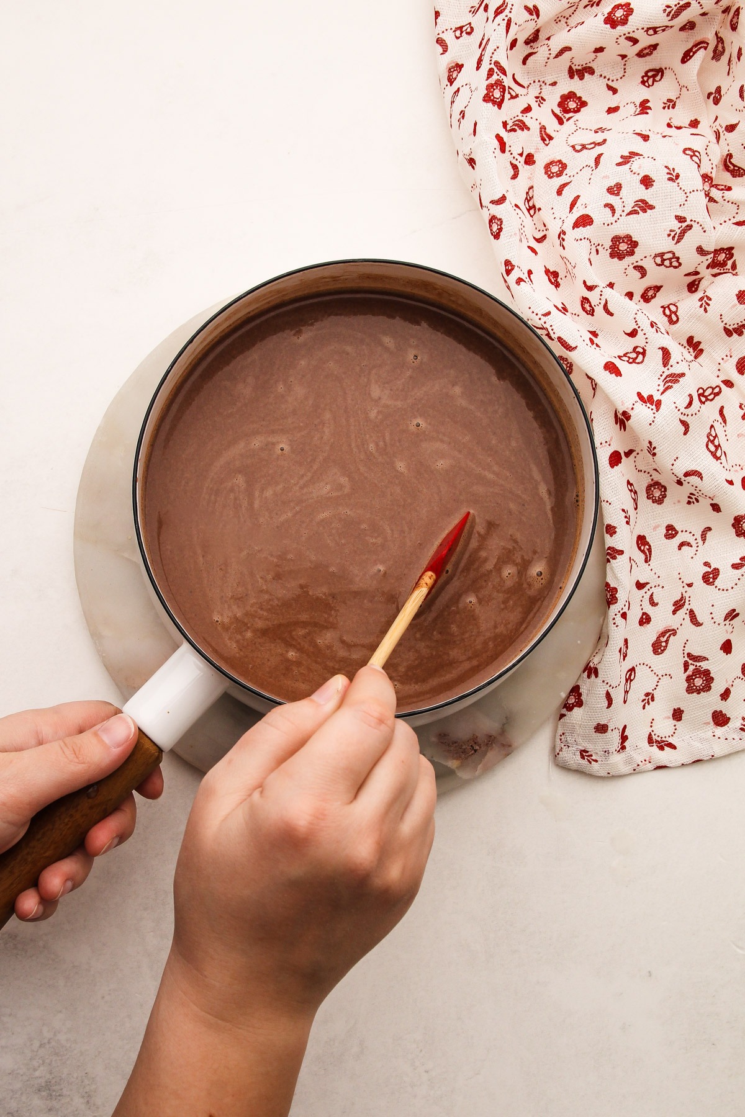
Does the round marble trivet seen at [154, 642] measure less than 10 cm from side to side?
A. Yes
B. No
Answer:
B. No
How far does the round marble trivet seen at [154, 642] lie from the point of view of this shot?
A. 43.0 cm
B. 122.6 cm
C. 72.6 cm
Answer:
A. 43.0 cm
